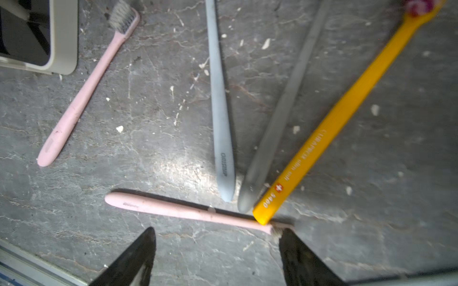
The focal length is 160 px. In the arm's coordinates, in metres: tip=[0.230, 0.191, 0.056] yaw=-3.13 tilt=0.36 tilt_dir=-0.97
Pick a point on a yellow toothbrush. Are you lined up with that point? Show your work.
Yellow toothbrush: pixel (317, 143)
Going straight down, the gripper lands at: (232, 197)
Error right in the image ≈ 0.060 m
Error up in the image ≈ 0.048 m
Image right, in the arm's axes = (cos(yaw), sin(yaw)) = (cos(-3.13), sin(-3.13)) = (-1.000, -0.012)
Image up, in the arm's axes = (-sin(yaw), cos(yaw)) = (0.012, -1.000)
Move = error right · image right + error up · image up = 0.060 · (-1.000, -0.012) + 0.048 · (0.012, -1.000) = (-0.059, -0.049) m
Target = tip + move = (0.230, 0.191) + (-0.059, -0.049) = (0.171, 0.142) m
Distance to move = √((-0.059)² + (-0.049)²) = 0.077 m
Lined up (within 0.02 m)? 0.077 ≥ 0.02, so no
